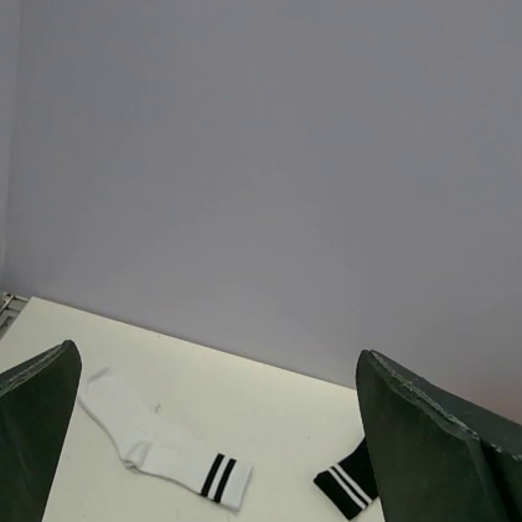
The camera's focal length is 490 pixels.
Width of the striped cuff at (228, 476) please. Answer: About 0.051 meters, judging by the image.
